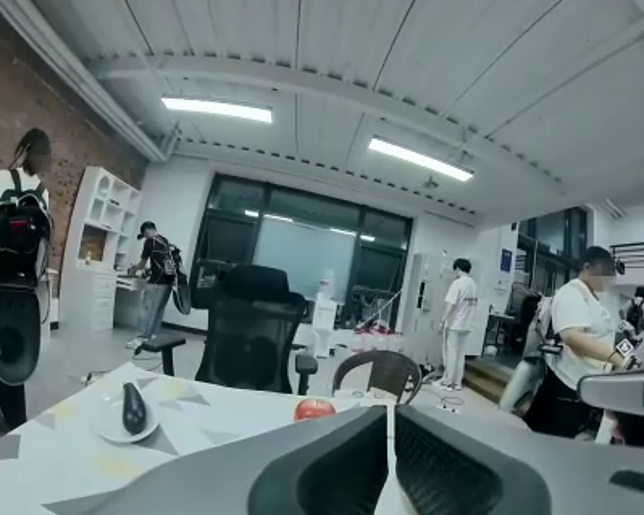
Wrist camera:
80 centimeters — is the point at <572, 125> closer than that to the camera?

No.

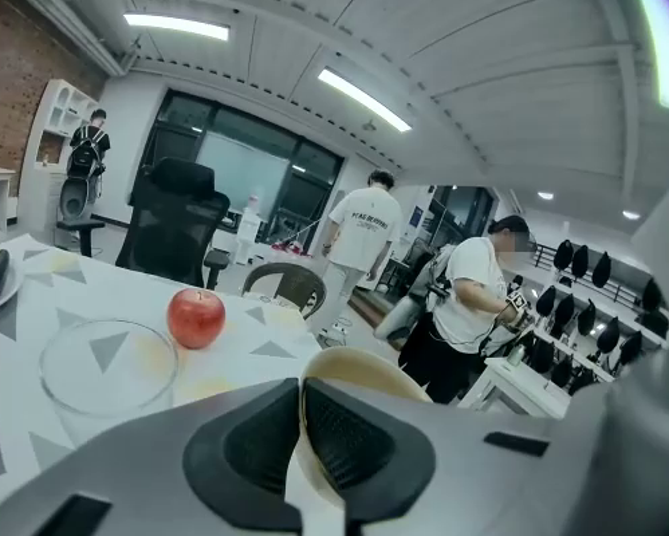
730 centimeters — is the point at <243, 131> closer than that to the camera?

Yes.

